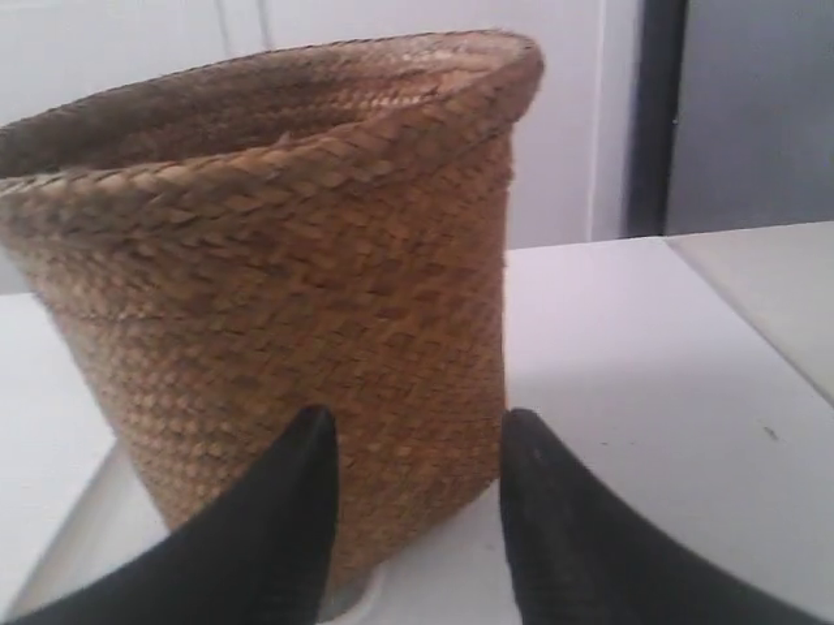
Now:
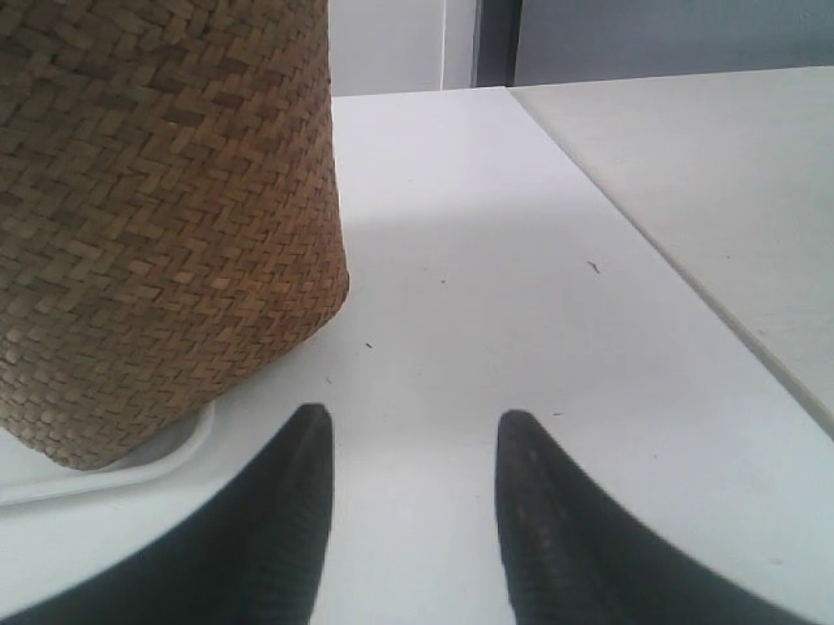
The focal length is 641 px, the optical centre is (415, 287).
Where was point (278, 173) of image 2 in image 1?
[460, 351]
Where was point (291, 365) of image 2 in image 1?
[455, 526]
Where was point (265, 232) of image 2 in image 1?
[444, 403]
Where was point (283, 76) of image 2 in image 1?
[471, 271]
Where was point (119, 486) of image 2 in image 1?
out of view
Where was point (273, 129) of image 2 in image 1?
[459, 314]
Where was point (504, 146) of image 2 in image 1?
[663, 300]
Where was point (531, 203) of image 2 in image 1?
[696, 363]
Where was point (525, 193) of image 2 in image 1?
[689, 351]
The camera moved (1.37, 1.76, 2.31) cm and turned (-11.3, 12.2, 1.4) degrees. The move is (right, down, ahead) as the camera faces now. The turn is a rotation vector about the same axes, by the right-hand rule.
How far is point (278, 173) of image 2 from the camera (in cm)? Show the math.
Same point in image 1: (460, 351)
Lens distortion: small
Without the rotation = (460, 351) rotated by (11.3, -12.2, -1.4) degrees = (322, 224)
Shift in y = 224 − 173 = 51 px
Pixels from centre = 224 − 287 = -63 px
Depth = (focal length × move down − pixels from centre × move ahead) ÷ shift = (641 × 1.76 − (-63) × 2.31) ÷ 51 = (1128.16 − (-145.53)) ÷ 51 = 1273.69 ÷ 51 = 25.0 cm
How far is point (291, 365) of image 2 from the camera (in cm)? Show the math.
Same point in image 1: (455, 526)
Lens distortion: small
Without the rotation = (455, 526) rotated by (11.3, -12.2, -1.4) degrees = (323, 392)
Shift in x = 323 − 291 = 32 px
Pixels from centre = 323 − 415 = -92 px
Depth = (focal length × move right − pixels from centre × move ahead) ÷ shift = (641 × 1.37 − (-92) × 2.31) ÷ 32 = (878.17 − (-212.52)) ÷ 32 = 1090.69 ÷ 32 = 34.1 cm
